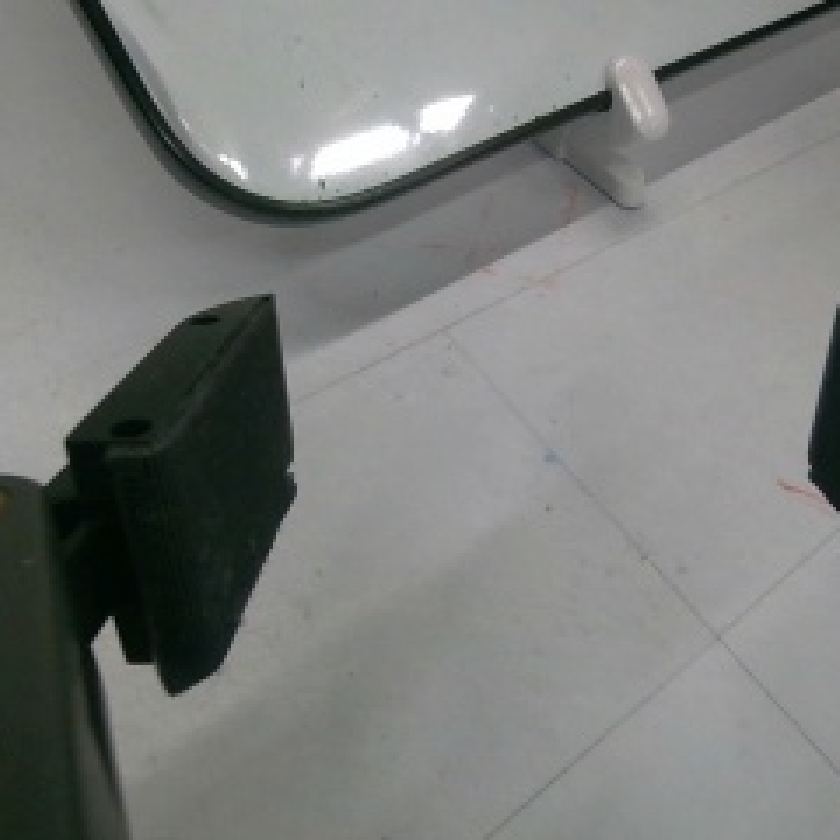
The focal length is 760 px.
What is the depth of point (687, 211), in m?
0.22
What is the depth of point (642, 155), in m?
0.23
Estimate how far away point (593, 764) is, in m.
0.13
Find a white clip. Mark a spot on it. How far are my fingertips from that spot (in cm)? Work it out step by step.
Where the fingertips would meet: pixel (541, 387), depth ≈ 10.8 cm
White clip: pixel (593, 145), depth ≈ 21.2 cm
Forward = object depth − fingertip depth = 21.2 − 10.8 = 10.4 cm
Right of the fingertips ≈ 1.9 cm
Down from the fingertips ≈ -7.2 cm
Straight-line distance = √(forward² + right² + down²) = √(10.4² + 1.9² + (-7.2)²) = 12.8 cm
